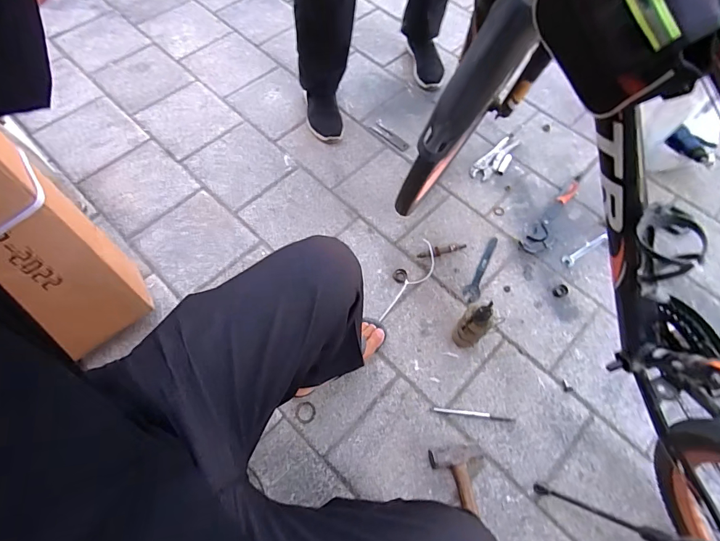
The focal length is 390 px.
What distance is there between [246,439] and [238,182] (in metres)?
0.821

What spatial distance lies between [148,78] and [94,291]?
81.4 cm

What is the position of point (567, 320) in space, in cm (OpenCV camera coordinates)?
(52.7, 12.7, 99.4)

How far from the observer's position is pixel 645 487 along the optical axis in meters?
0.828

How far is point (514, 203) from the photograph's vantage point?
114.1cm

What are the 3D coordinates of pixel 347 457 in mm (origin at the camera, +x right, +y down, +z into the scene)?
(-26, 399, 838)

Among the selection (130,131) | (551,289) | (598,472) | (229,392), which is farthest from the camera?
(130,131)

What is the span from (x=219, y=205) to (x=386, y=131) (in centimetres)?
56.1

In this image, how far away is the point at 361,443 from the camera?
852 mm

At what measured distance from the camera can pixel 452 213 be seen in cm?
111.4

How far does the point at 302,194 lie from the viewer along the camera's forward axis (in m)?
1.123

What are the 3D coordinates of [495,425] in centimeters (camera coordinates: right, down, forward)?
(30.3, 34.8, 87.5)

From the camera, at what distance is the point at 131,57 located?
125.4 cm

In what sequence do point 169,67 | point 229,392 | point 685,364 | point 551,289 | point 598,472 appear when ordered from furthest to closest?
point 169,67
point 551,289
point 598,472
point 685,364
point 229,392

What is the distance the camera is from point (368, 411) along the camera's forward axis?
88.1 centimetres

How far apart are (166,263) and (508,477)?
949 mm

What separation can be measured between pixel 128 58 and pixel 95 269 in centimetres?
85.0

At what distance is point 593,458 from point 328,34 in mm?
1203

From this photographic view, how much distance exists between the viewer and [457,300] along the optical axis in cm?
100.4

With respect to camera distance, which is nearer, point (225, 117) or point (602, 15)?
point (602, 15)

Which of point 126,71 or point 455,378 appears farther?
point 126,71

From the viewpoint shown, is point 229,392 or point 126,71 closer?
point 229,392

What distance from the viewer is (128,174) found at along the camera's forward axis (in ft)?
3.630
